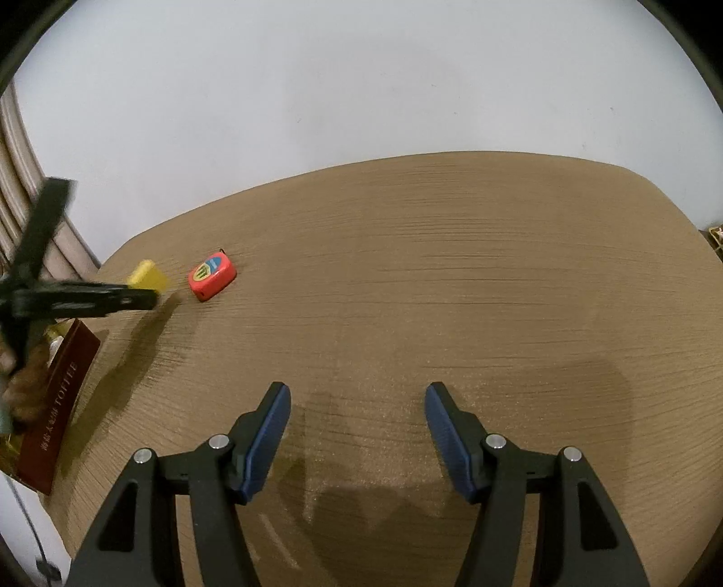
What's the depth to the wooden table located at (452,280)? In metres, please. -> 0.182
Identify the one closer to the camera: the red tape measure located at (212,275) or the surface at (482,434). -> surface at (482,434)
I need to know which of the surface at (274,369) and the surface at (154,310) is farther from the camera. -> surface at (154,310)
Measure the straight-line distance from the wooden table located at (452,280) to the surface at (274,369). In metres, please. -> 0.132
How far off is the red tape measure located at (212,275) from the yellow block located at (146,273)? In metres, please. -> 0.088
